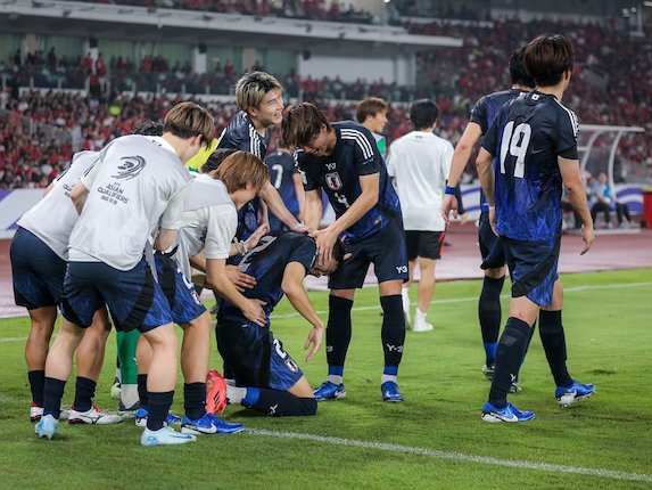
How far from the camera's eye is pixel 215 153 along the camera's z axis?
14.3 metres

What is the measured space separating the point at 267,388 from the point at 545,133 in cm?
236

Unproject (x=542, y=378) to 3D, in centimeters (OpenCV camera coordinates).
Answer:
(161, 100, 1722)

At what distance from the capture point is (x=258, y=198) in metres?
17.7

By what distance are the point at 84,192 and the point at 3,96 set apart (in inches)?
2368

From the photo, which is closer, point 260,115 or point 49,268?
point 49,268

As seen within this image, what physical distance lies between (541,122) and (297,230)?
7.06ft

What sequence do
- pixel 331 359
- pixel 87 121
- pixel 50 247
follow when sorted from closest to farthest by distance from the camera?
pixel 50 247
pixel 331 359
pixel 87 121

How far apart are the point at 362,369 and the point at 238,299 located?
5.02m

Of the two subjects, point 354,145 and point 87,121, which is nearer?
point 354,145

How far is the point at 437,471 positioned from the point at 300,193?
1671cm

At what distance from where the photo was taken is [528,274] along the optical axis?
544 inches

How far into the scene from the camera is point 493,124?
14.2 m

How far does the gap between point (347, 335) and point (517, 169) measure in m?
2.78

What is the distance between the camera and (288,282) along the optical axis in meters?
14.1

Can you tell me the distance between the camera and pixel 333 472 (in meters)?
11.1

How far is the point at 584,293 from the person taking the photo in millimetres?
30557

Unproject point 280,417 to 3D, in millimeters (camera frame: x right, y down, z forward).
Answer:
(-278, 1054, 14110)

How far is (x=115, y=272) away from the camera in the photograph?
11.8 m

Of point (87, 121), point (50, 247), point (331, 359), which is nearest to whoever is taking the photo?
point (50, 247)

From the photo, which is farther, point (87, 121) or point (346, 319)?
point (87, 121)

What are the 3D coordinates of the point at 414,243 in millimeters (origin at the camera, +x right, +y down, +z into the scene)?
(906, -17, 23546)

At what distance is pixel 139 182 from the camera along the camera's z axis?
11783 mm
